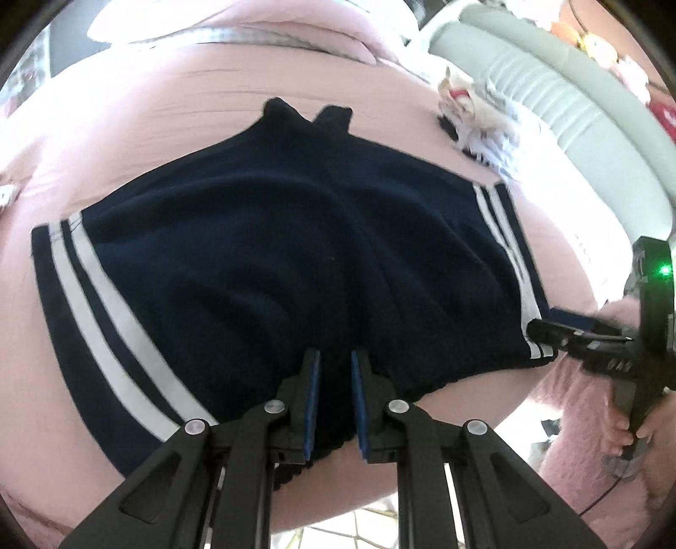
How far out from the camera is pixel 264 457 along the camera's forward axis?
0.185 feet

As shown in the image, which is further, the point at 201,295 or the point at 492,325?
the point at 492,325

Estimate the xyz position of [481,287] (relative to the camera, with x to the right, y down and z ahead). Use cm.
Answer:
(10.5, 0.1, 16.8)

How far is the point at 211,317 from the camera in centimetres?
11.6

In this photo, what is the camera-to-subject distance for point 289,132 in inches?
7.50

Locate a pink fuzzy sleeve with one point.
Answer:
(592, 422)

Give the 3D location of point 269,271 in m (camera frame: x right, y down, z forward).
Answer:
(-0.034, -0.008, 0.131)

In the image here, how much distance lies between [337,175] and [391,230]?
5.9 cm

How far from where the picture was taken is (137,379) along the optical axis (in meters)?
0.10

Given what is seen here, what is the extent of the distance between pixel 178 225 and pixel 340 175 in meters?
0.12

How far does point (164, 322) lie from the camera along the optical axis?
10.8 cm

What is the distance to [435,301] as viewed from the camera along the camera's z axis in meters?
0.16

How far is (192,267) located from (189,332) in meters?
0.04

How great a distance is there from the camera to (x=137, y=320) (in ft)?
0.35

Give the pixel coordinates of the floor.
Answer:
(359, 524)

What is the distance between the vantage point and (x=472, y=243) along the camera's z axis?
18.8cm

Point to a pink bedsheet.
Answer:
(127, 127)

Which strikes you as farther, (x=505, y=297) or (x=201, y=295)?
(x=505, y=297)

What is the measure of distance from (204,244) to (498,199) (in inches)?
11.77
